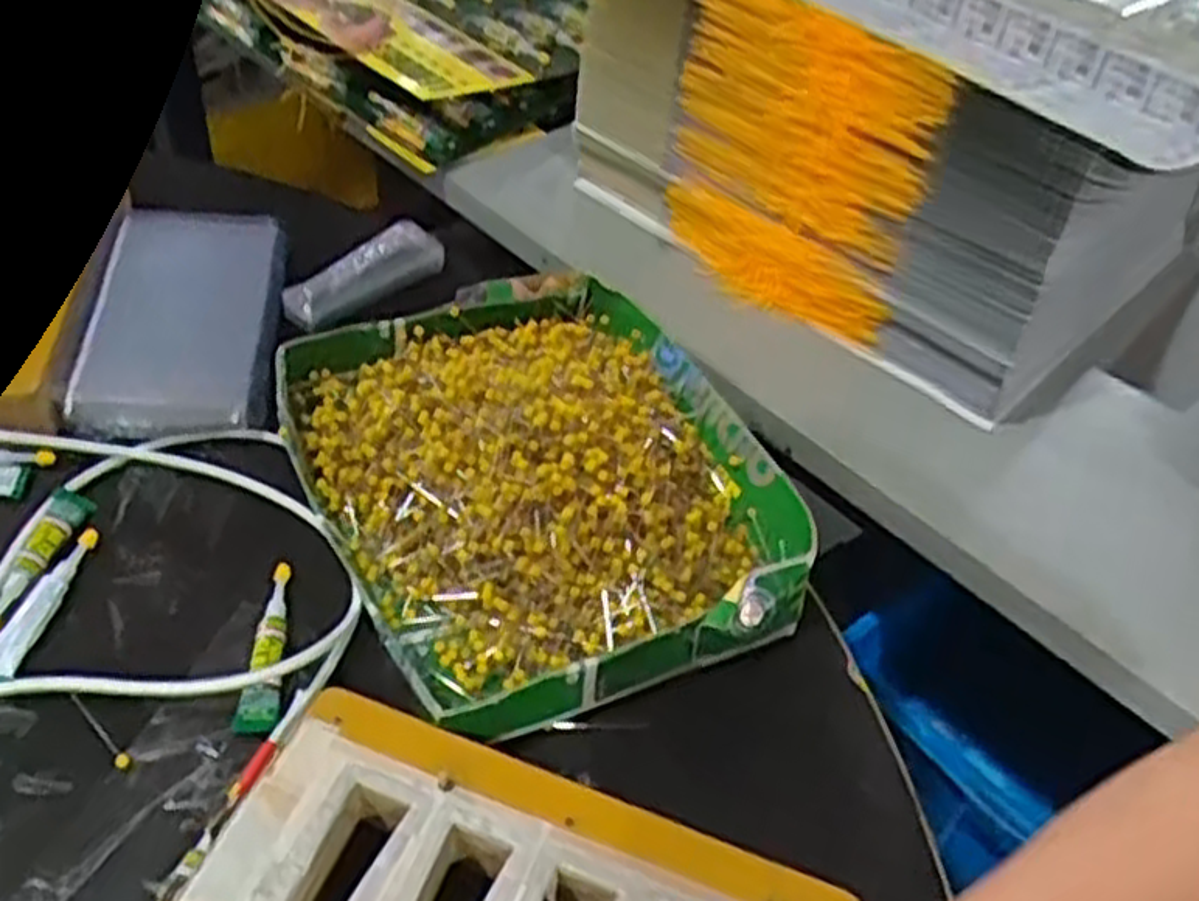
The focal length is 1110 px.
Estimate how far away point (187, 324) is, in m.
0.605
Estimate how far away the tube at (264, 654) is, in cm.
49.0
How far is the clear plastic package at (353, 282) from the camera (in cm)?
66.9
